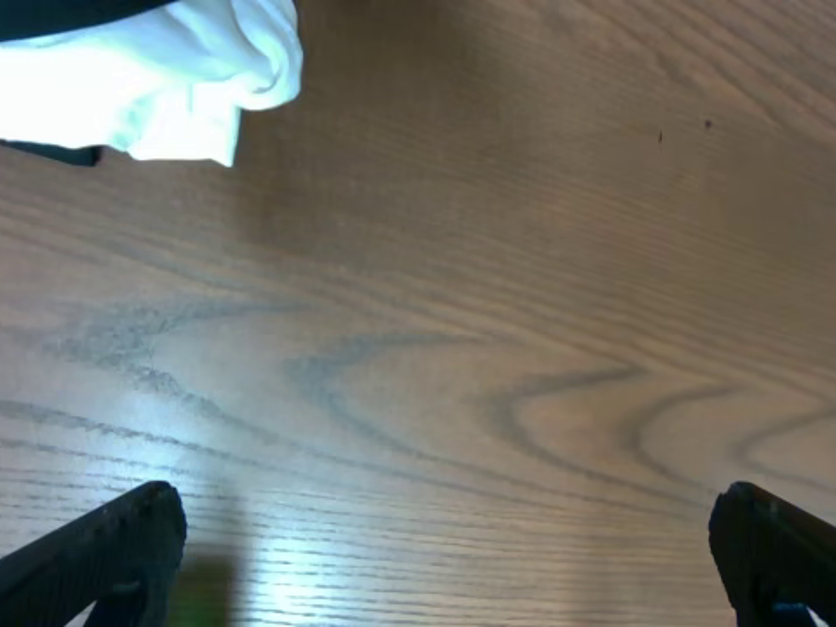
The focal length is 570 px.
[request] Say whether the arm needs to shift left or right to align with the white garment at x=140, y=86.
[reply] left
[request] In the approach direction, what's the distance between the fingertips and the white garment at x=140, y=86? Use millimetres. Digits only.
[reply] 154
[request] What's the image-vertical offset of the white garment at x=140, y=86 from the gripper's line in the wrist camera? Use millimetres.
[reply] 57 up
